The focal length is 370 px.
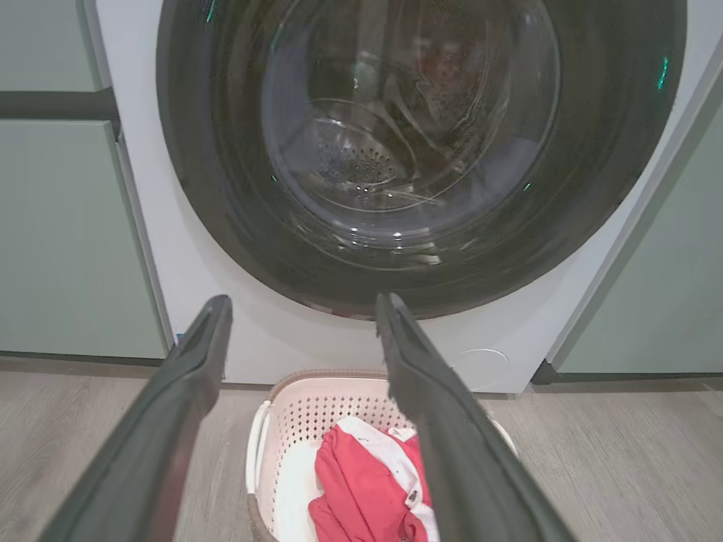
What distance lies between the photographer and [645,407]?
0.76 meters

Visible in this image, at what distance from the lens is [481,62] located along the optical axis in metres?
0.38

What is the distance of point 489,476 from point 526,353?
0.64m

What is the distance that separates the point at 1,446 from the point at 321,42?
776 millimetres

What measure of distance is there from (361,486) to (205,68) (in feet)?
1.68

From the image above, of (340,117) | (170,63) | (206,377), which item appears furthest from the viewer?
(340,117)

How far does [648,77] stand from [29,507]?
0.91m

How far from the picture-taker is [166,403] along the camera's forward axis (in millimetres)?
69

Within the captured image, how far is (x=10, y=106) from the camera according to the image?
0.34 meters

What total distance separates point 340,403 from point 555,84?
0.48 metres

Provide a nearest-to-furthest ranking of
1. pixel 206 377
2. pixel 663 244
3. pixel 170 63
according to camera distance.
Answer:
pixel 206 377 → pixel 170 63 → pixel 663 244

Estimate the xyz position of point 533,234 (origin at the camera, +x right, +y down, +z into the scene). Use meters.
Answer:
(0.196, -0.042, 0.452)

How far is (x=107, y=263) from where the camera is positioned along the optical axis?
0.47 m

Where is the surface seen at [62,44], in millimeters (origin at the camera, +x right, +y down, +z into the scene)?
(-284, -217, 307)

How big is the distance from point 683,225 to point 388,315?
0.58m

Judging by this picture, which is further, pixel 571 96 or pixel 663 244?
pixel 663 244

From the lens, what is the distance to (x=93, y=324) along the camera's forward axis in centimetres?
53.6

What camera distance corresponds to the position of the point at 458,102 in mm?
410

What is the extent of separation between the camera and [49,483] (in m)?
0.50

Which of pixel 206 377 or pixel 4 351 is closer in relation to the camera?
pixel 206 377

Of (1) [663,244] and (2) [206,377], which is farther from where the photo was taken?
(1) [663,244]

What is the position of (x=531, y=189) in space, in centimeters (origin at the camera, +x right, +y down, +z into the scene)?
(18.4, -9.0, 42.8)

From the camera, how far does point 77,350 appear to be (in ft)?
1.86
